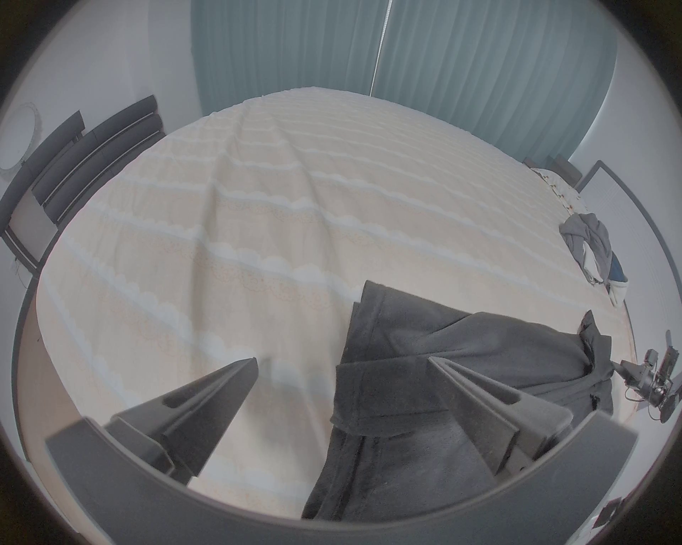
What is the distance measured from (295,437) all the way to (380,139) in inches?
18.90

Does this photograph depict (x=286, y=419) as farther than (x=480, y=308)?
No

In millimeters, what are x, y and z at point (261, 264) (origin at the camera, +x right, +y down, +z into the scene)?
(-65, -7, 146)

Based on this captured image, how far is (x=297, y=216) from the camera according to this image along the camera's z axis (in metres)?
0.179

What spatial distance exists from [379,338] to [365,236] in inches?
3.86

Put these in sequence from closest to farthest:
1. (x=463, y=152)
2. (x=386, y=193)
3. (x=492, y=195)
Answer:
(x=386, y=193) → (x=492, y=195) → (x=463, y=152)

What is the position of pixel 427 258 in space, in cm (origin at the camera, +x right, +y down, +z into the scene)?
(9.0, -1.5, 18.1)

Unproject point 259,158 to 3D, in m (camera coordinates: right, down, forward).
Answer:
(-0.118, -0.168, 0.232)

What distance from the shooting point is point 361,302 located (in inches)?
5.69

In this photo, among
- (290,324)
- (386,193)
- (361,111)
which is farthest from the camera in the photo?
(361,111)

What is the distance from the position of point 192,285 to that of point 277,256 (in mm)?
75

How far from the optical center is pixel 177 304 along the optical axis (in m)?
0.116

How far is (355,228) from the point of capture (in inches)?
7.28

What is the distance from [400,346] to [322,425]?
0.079 m

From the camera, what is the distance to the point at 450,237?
0.204 metres

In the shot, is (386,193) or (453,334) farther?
(386,193)

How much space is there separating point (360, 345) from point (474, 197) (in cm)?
33.3

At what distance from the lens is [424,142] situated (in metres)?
0.401

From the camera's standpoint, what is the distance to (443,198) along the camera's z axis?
251 mm

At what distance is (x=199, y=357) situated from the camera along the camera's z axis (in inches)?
4.00

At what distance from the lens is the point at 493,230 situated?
234 millimetres

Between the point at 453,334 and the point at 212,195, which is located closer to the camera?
the point at 453,334
